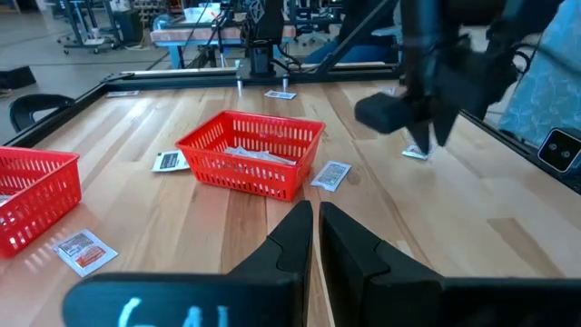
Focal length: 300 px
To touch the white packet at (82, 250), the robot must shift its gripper 0.21 m to the left, 0.12 m down and 0.14 m forward.
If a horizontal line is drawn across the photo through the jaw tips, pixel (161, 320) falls below it.
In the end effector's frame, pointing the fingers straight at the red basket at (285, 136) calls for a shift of 0.02 m to the left and 0.05 m down.
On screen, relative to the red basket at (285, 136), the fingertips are lower.
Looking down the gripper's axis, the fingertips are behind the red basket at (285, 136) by 0.30 m.
